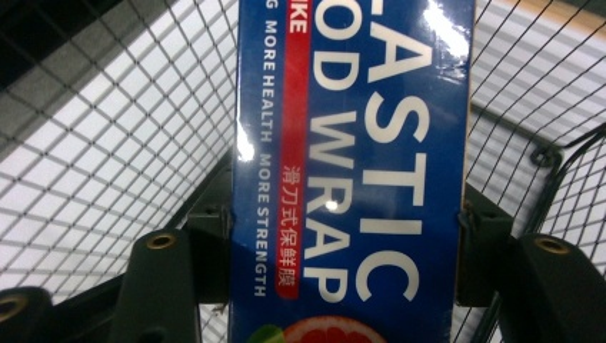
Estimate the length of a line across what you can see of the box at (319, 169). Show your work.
Real span ~ 4.6 cm
Edges: (233, 167), (463, 175)
Span in the image = sqrt((463 - 233)**2 + (175 - 167)**2) = 230 px
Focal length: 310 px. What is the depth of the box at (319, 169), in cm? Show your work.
Depth = focal length * real span / span in the image = 310 * 4.6 / 230 = 6.2 cm
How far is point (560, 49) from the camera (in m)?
0.246
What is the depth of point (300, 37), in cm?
6.0
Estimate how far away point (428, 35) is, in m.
0.060
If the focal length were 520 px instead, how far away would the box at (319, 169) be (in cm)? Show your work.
Depth = focal length * real span / span in the image = 520 * 4.6 / 230 = 10.4 cm
